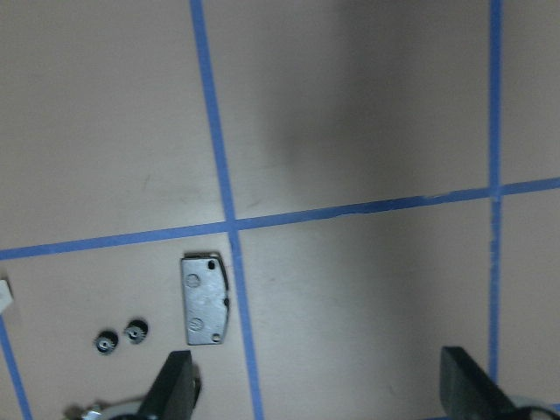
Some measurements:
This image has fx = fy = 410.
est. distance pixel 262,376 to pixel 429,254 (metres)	0.210
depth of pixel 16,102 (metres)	0.358
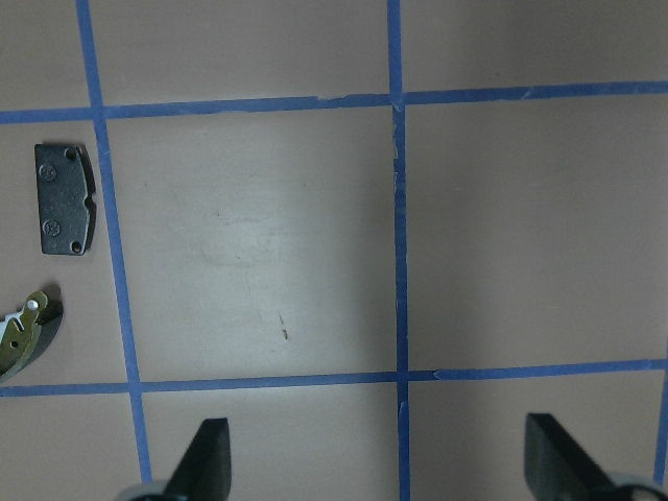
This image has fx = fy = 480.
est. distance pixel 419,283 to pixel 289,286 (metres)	0.112
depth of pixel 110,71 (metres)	0.379
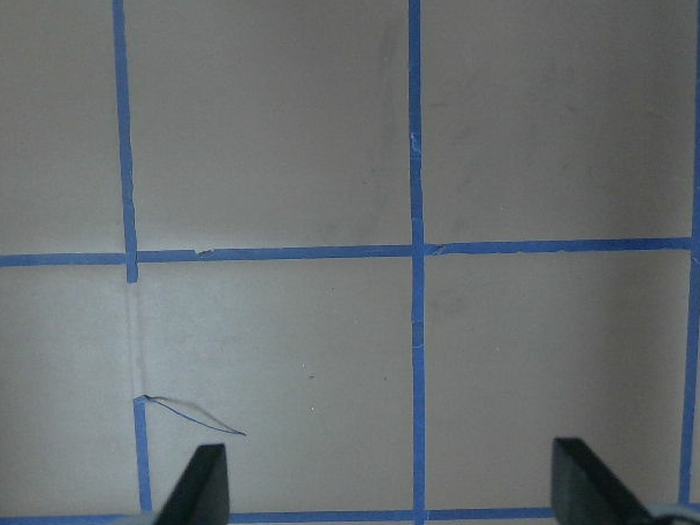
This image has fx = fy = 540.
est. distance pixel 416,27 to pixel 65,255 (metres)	0.352
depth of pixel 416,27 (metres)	0.436
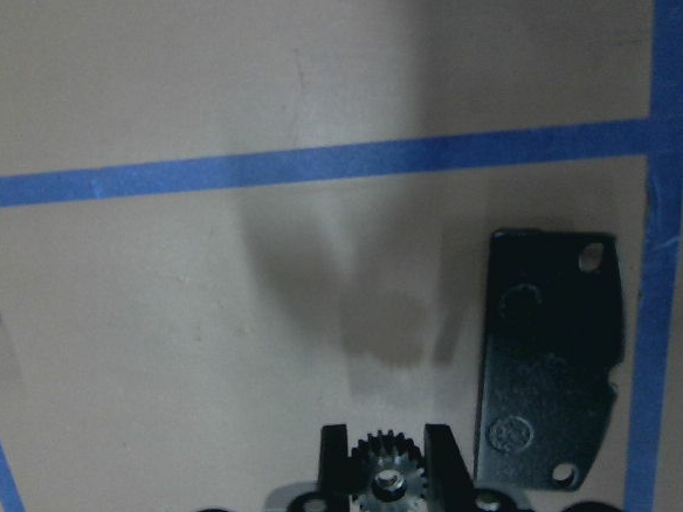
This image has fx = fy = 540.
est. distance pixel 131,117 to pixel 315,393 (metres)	0.107
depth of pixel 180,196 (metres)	0.170
